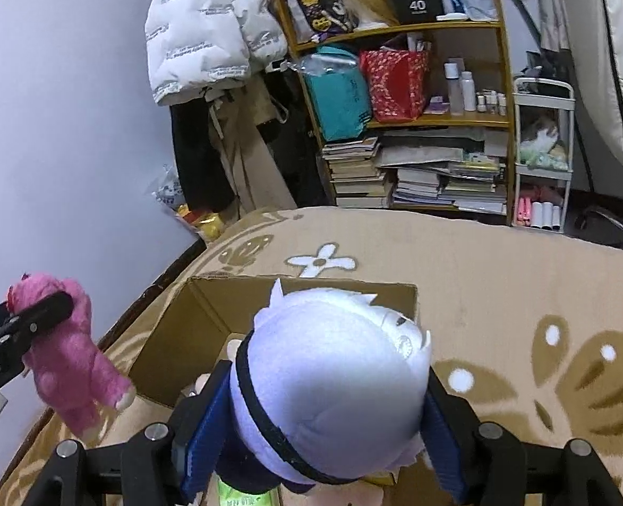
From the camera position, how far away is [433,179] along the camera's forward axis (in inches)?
42.81

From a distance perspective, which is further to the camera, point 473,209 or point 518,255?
point 473,209

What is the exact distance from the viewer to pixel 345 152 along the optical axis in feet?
3.688

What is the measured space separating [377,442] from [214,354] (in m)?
0.336

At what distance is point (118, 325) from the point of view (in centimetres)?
115.8

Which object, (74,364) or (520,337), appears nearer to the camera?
(74,364)

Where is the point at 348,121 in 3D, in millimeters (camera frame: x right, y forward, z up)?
(120, 1033, 443)

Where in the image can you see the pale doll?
[325, 382]

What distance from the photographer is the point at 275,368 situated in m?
0.093

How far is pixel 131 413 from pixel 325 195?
3.638ft

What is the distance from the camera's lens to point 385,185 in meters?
1.171

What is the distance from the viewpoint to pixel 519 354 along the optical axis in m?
0.284

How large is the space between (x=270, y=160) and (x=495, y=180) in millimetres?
815

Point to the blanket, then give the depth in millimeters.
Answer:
[564,270], 354 millimeters

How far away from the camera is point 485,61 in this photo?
2.980 ft

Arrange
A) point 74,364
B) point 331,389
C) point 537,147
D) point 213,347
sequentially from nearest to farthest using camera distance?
point 331,389 → point 74,364 → point 213,347 → point 537,147

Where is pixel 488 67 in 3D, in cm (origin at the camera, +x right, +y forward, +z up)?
(61.8, 91.3, 68.5)

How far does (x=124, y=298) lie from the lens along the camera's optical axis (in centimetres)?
118.8

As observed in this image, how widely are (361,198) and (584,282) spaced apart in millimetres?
953
